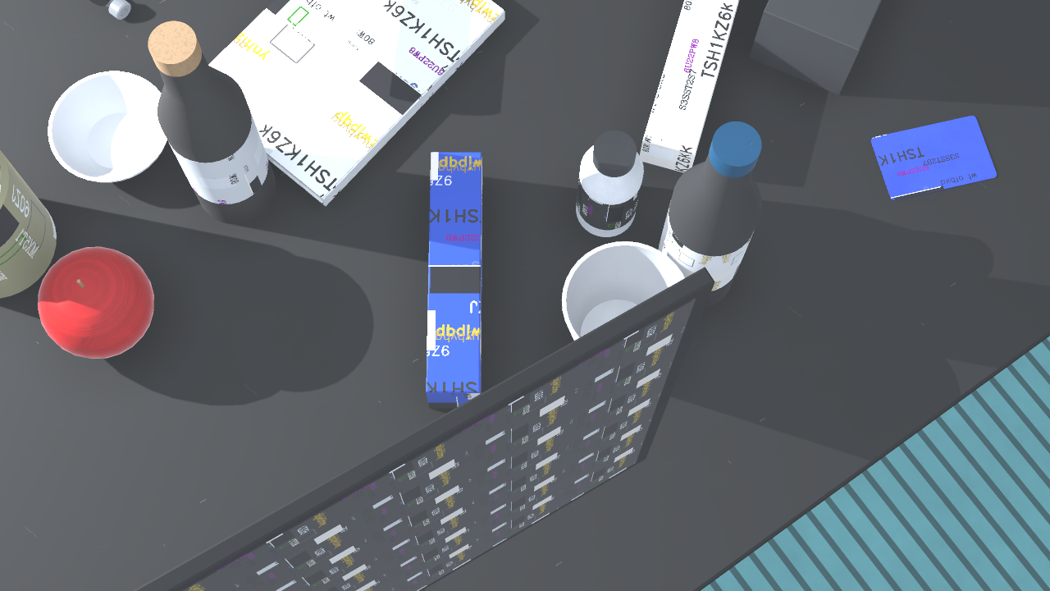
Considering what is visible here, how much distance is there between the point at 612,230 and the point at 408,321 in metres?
0.167

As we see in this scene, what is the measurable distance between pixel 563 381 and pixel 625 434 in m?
0.207

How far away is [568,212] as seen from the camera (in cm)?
114.0

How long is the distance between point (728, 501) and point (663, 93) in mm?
309

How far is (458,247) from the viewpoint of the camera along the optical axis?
3.546 ft

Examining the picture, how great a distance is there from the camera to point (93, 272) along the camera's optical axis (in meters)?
1.044

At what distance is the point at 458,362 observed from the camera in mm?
1053

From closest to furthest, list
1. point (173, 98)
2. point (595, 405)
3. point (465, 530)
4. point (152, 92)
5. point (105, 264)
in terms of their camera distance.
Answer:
point (595, 405)
point (465, 530)
point (173, 98)
point (105, 264)
point (152, 92)

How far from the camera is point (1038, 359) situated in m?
2.023

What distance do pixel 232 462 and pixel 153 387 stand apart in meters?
0.083

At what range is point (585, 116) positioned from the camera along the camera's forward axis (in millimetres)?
1166

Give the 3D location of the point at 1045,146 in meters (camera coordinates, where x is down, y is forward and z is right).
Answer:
(-0.116, 1.162, 0.405)

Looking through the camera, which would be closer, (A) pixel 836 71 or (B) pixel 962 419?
(A) pixel 836 71

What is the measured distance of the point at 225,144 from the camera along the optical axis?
1010 millimetres

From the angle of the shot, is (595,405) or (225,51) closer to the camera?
(595,405)

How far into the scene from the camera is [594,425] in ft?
2.527

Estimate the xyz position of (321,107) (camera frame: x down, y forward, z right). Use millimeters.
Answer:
(-145, 1151, -156)
